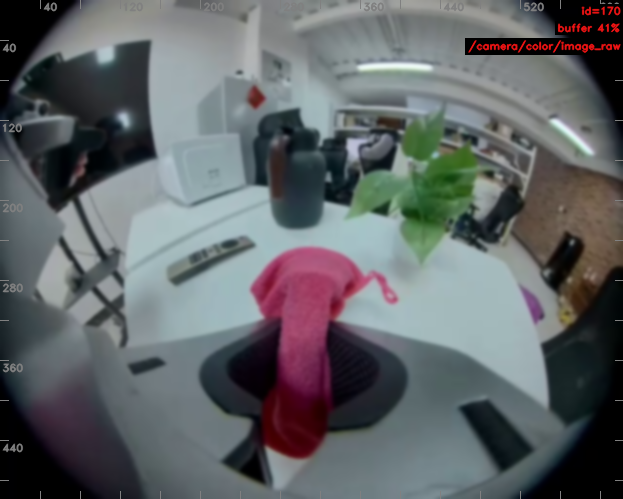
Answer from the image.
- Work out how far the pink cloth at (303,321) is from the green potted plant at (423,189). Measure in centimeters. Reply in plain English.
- In the real scene, the pink cloth at (303,321) and the green potted plant at (423,189) are separated by 22.8 centimetres, point to point.
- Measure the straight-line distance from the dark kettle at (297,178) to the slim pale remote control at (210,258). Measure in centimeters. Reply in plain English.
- The distance separating the dark kettle at (297,178) and the slim pale remote control at (210,258) is roughly 21.9 centimetres.
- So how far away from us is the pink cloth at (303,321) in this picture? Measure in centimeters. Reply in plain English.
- The z-distance from the camera to the pink cloth at (303,321) is 9.0 centimetres.
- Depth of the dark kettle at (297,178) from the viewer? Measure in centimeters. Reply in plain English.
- The distance between the lens and the dark kettle at (297,178) is 27.3 centimetres.
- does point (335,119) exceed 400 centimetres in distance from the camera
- no
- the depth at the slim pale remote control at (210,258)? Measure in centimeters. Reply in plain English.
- The distance from the camera to the slim pale remote control at (210,258) is 22.9 centimetres.
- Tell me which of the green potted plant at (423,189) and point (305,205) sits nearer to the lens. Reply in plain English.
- Looking at the green potted plant at (423,189) and point (305,205), what sits nearer the lens is the green potted plant at (423,189).
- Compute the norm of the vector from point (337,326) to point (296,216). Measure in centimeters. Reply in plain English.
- The 3D distance between point (337,326) and point (296,216) comes to 26.5 centimetres.
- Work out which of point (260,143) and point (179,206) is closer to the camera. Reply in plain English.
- Measured from the camera, the closer of point (260,143) and point (179,206) is point (179,206).
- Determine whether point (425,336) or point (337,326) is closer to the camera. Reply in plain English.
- The nearer to the camera, of point (425,336) and point (337,326), is point (337,326).
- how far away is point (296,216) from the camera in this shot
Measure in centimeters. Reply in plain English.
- Along the camera's viewing axis, point (296,216) is 32.4 centimetres out.
